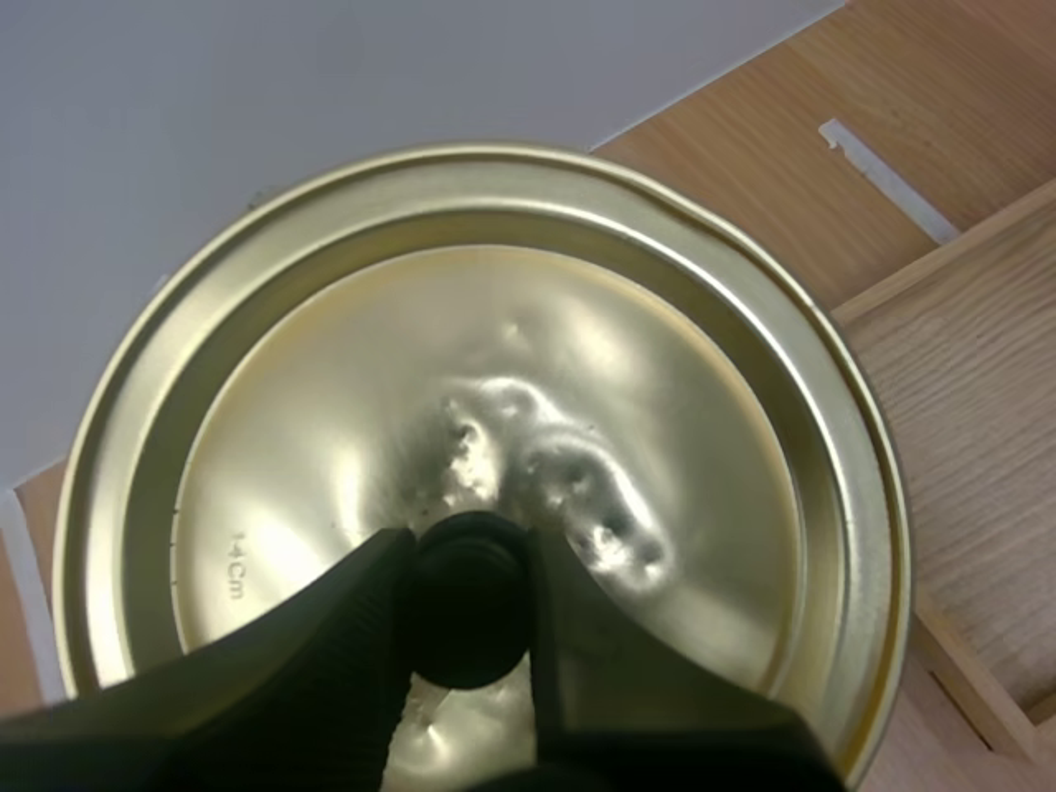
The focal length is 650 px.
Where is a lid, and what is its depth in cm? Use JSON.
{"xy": [515, 330], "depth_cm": 14.3}
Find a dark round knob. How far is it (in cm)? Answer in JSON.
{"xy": [464, 622], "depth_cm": 11.3}
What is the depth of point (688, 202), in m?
0.134
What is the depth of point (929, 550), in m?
0.241
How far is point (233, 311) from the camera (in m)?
0.137
